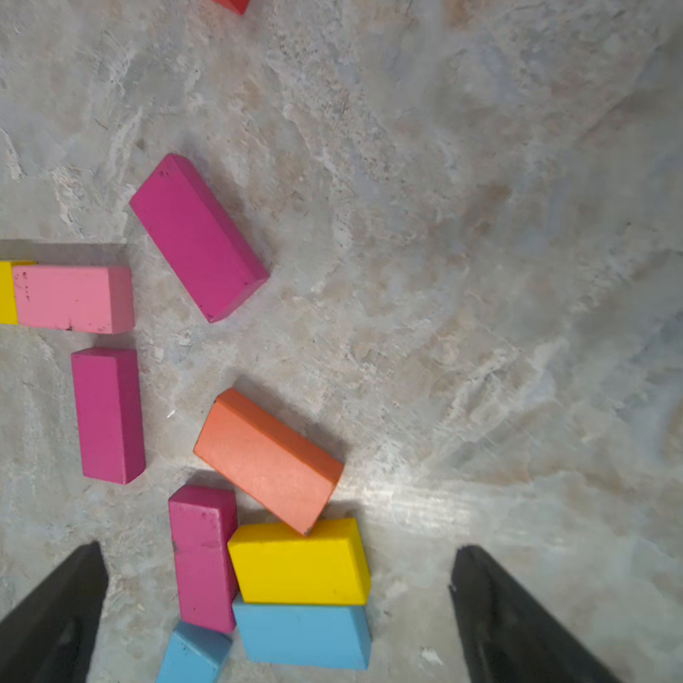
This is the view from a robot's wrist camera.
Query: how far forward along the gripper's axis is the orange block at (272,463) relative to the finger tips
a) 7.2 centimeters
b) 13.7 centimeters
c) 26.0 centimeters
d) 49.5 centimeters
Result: a
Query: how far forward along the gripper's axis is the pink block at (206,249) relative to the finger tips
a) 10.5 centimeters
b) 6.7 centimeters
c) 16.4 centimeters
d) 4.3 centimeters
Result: a
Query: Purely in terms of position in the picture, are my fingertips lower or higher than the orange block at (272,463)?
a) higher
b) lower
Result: b
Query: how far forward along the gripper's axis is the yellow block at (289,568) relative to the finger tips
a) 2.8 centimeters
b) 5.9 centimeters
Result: b
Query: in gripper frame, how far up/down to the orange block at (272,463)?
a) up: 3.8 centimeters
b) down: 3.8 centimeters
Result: b
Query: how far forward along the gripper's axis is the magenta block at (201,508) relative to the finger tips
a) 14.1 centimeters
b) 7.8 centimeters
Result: b
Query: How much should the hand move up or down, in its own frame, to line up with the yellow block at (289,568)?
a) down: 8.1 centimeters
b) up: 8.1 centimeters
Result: a
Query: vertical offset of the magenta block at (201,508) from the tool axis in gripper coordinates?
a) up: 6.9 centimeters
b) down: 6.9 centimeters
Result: b
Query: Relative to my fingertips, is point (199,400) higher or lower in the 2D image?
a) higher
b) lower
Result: a
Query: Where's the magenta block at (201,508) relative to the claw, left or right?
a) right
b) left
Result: b
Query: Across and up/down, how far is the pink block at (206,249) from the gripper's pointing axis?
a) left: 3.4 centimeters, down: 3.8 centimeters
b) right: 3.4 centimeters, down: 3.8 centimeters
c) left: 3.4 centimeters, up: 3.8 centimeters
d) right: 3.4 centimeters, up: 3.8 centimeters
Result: c
